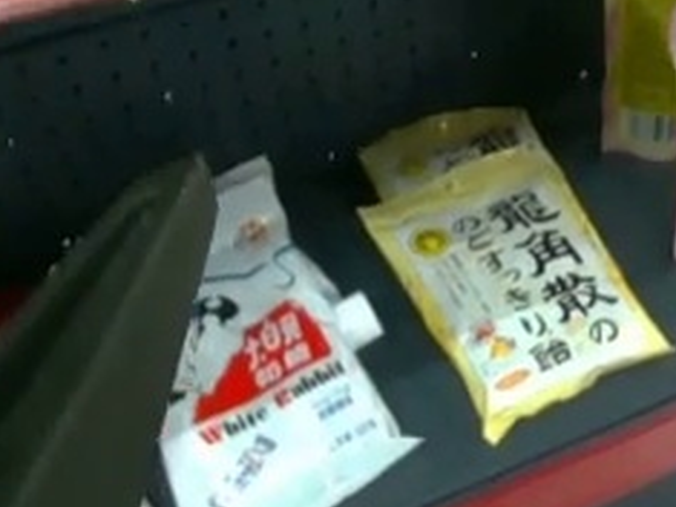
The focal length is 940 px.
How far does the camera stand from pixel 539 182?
651mm

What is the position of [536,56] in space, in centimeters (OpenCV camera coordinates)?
(15.2, -15.1, 71.5)

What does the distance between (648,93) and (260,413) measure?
33.9cm

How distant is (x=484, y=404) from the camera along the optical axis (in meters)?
0.56

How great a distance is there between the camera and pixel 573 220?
2.057 feet

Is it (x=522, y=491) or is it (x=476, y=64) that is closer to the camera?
(x=522, y=491)

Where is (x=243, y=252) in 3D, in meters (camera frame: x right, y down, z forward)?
(-0.058, 0.000, 0.615)

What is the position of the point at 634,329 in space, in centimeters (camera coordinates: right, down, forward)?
(18.5, 4.9, 57.7)

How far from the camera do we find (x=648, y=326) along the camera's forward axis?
1.901ft

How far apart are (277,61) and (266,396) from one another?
22.9 cm

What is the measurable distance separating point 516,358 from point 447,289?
6.5 centimetres

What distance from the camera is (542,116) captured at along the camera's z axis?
72.5 centimetres

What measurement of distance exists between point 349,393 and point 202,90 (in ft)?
0.75

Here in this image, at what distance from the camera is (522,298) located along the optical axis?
1.930ft

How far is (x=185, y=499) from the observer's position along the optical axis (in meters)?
0.54

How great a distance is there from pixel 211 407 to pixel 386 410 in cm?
10.0

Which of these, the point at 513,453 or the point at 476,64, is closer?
the point at 513,453

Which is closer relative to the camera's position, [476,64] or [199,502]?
[199,502]

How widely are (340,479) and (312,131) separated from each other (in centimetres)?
26.6

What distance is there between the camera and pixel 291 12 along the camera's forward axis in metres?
0.63

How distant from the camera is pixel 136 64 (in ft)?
2.04
